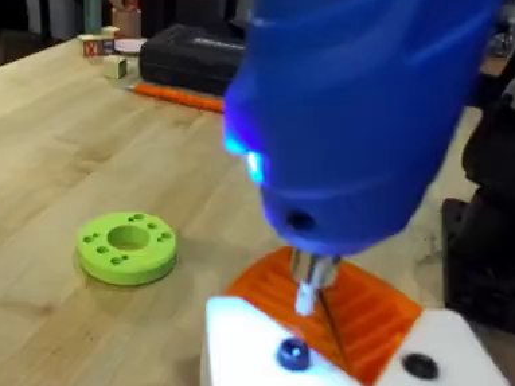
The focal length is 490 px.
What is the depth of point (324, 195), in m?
0.097
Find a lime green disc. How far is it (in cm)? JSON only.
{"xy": [125, 241], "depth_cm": 44.9}
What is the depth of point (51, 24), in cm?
243.0
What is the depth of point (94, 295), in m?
0.401
